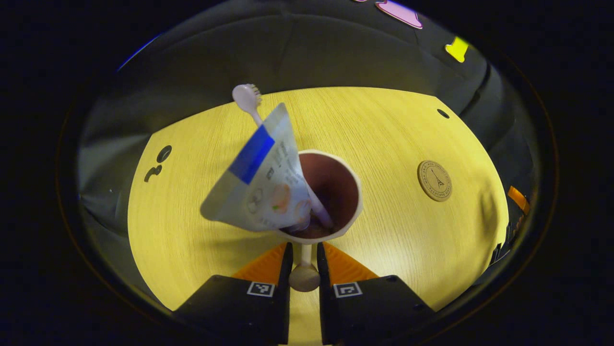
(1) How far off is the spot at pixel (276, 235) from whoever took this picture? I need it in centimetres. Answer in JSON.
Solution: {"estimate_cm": 17.8}
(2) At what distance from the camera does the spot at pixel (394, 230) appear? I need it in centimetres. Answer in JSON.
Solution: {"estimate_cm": 18.0}
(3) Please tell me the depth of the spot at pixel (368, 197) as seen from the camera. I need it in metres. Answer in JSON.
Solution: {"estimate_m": 0.205}
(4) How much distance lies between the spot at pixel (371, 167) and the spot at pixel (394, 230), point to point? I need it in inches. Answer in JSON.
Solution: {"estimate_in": 4.6}
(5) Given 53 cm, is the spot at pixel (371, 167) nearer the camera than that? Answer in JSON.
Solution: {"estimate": true}
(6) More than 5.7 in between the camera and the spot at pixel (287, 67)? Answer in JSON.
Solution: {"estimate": true}
